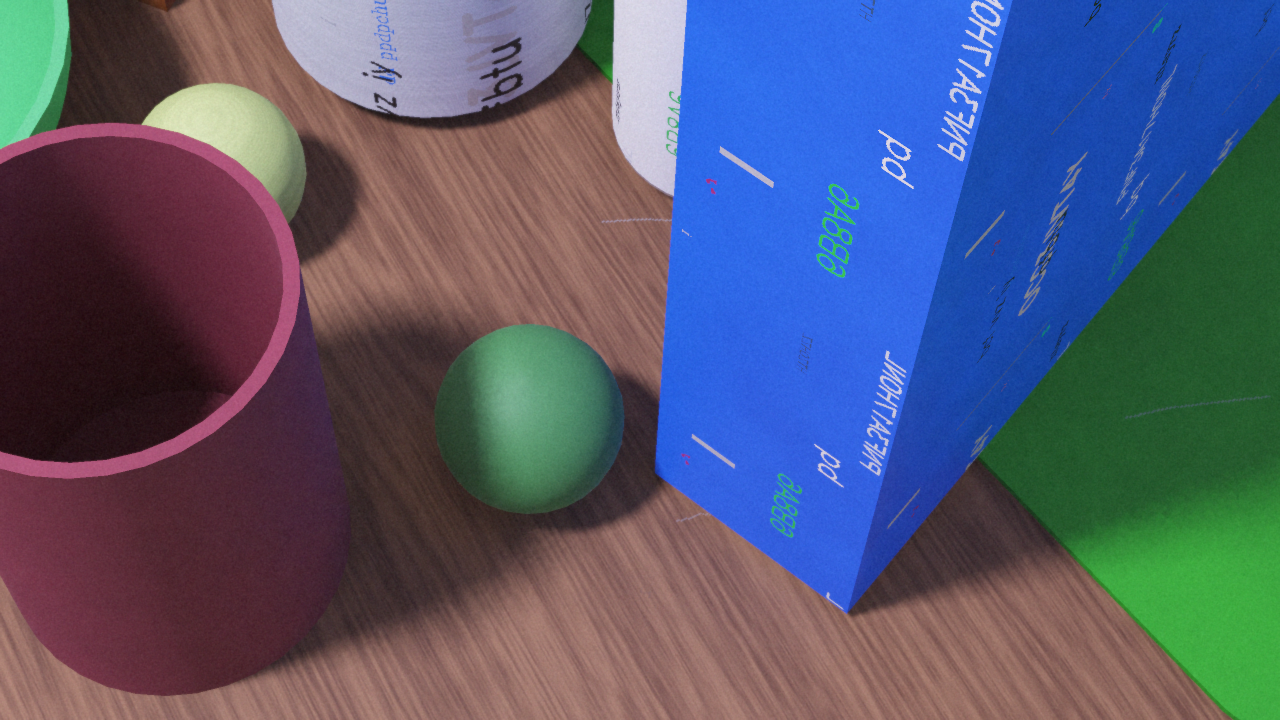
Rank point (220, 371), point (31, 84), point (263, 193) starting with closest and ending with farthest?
point (263, 193) < point (220, 371) < point (31, 84)

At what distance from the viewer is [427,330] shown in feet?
1.664

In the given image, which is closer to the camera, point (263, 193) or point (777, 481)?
point (263, 193)

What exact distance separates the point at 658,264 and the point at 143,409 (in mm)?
123

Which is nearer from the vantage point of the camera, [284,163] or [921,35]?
[921,35]

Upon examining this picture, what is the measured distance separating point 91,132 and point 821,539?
0.167 m

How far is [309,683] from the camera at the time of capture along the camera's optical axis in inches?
18.26

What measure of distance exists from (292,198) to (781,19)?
0.195m

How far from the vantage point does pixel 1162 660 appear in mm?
471

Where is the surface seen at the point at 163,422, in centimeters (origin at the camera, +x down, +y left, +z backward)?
(1.4, 10.6, -48.9)

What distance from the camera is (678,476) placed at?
1.575 ft

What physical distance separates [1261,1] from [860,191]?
0.462ft

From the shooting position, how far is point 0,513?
1.292 ft

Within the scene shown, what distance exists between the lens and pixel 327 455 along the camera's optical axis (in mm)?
439

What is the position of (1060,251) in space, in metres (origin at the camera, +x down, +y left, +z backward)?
(-0.021, -0.082, -0.428)

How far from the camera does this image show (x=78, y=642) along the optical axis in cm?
44.3

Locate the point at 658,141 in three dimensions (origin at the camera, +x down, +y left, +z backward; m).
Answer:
(-0.050, -0.004, -0.504)

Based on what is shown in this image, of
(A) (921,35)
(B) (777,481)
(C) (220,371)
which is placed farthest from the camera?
(C) (220,371)

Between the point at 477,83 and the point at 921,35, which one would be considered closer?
the point at 921,35

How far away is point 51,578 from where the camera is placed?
0.414 m

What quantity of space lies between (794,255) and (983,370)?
0.239 ft

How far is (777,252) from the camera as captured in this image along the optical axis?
15.03 inches

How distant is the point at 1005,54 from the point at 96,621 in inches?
8.66
